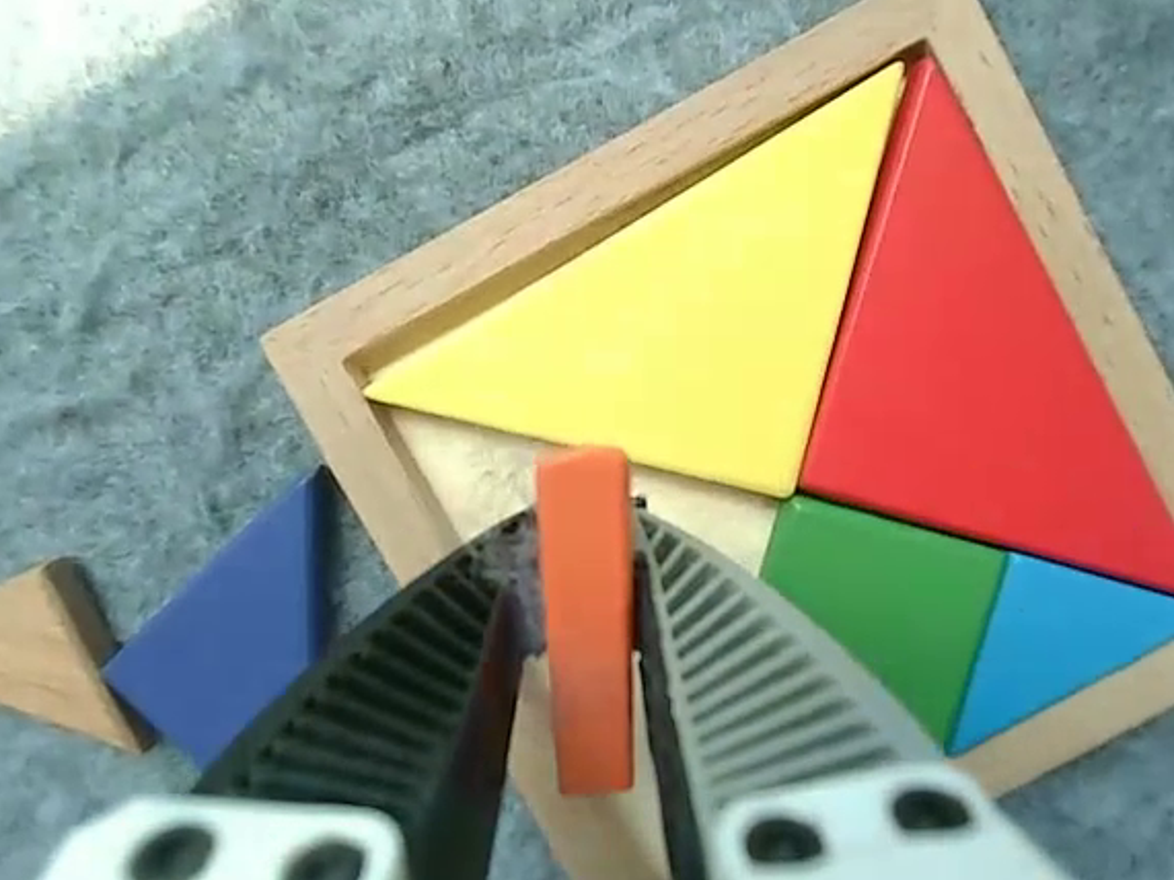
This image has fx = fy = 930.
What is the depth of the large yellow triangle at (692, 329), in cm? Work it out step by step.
True size: about 4.7 cm
Edges: (630, 224), (788, 491)
Apparent size = sqrt((788 - 630)^2 + (491 - 224)^2) = 310 px
Depth = focal length * true size / apparent size = 930 * 4.7 / 310 = 14.1 cm
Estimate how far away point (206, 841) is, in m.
0.073
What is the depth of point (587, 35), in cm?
14.7
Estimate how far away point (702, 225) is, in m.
0.140
